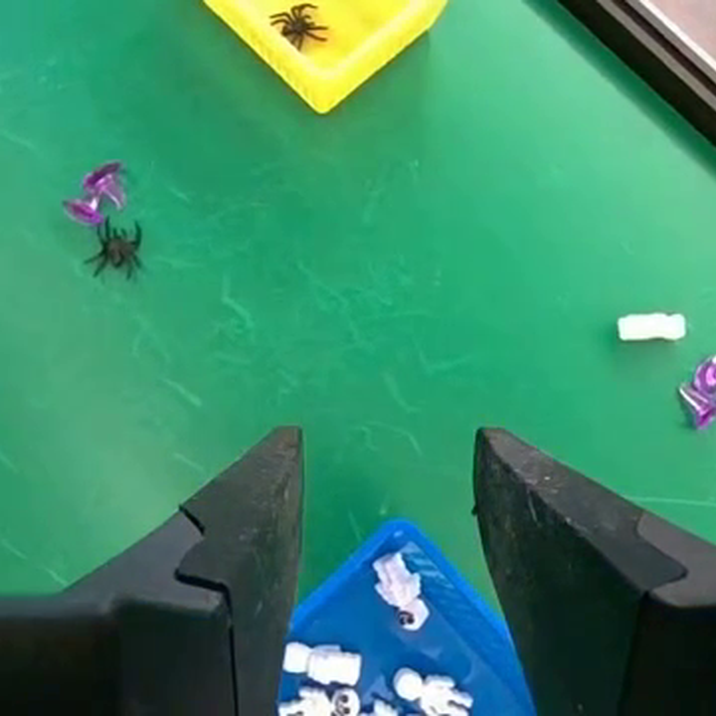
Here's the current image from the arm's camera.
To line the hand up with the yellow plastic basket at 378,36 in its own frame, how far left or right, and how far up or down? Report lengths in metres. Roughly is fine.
right by 0.01, up by 0.09
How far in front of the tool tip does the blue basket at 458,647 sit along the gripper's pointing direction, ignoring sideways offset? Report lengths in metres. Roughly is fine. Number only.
0.13
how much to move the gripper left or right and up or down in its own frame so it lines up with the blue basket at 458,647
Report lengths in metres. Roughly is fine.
right by 0.04, down by 0.17
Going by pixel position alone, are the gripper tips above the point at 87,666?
yes
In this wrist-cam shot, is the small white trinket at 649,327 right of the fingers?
yes
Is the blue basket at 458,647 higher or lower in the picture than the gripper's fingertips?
lower
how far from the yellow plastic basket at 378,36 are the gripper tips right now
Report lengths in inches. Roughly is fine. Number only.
10
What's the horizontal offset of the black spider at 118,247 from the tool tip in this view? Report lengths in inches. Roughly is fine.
left by 5
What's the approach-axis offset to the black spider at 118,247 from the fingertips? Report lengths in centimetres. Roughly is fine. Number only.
24
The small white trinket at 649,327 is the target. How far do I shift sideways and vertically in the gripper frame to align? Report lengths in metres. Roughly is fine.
right by 0.14, down by 0.05
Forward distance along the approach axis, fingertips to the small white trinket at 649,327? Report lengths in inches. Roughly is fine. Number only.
8
